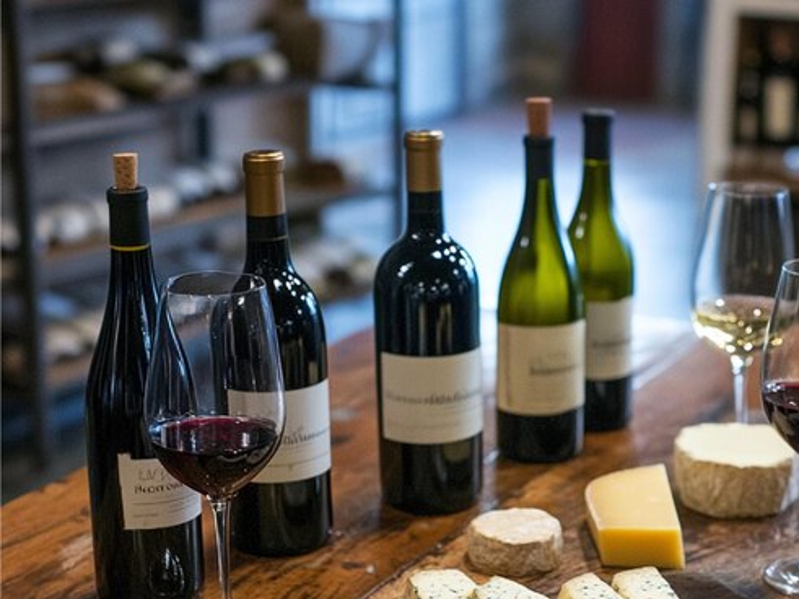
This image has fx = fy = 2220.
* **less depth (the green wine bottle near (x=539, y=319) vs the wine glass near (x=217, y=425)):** the wine glass
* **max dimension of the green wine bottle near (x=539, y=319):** 29 centimeters
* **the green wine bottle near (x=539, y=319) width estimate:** 7 centimeters
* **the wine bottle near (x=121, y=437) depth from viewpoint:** 149 centimeters
